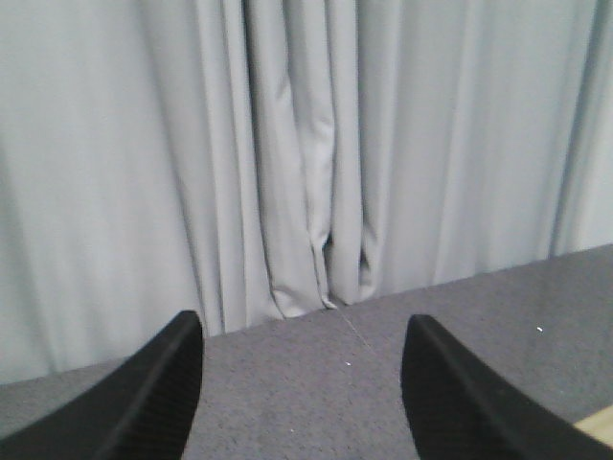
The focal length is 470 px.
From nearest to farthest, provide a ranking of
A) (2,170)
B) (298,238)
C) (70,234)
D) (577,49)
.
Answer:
(2,170) → (70,234) → (298,238) → (577,49)

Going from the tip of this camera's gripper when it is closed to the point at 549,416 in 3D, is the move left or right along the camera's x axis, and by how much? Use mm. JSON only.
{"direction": "right", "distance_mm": 38}

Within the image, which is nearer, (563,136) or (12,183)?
(12,183)

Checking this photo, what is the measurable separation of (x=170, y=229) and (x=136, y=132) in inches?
5.12

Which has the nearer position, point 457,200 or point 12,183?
point 12,183

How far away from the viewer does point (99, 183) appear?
1.831 feet

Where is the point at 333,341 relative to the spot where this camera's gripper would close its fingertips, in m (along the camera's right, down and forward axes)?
(0.039, 0.156, 0.568)

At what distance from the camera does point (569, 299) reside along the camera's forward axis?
79.9cm

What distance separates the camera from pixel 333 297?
768 mm

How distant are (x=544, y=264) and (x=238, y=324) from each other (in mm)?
599

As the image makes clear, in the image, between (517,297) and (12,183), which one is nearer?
(12,183)

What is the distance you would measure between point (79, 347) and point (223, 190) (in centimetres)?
28.4

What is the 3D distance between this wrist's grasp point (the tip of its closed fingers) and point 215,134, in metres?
0.487

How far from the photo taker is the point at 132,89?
1.751ft

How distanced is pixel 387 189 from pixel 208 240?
0.274 metres

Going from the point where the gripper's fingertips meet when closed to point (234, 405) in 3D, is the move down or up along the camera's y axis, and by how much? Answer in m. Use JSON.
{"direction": "down", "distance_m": 0.201}

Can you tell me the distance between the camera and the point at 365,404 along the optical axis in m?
0.576

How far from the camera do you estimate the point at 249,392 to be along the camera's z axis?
1.936ft

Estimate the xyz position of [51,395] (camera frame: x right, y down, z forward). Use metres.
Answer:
(-0.312, 0.225, 0.581)

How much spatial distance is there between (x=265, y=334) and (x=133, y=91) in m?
0.380

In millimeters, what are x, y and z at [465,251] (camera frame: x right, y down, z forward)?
(284, 73, 848)

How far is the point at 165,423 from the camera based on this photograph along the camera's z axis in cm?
8.6

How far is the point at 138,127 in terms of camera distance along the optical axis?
1.796 feet

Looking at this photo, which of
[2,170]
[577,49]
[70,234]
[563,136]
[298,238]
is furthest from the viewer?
[563,136]

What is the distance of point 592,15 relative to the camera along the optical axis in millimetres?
768

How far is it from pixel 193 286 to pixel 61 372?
0.643 ft

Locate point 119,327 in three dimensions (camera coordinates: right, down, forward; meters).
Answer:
(-0.251, 0.156, 0.637)
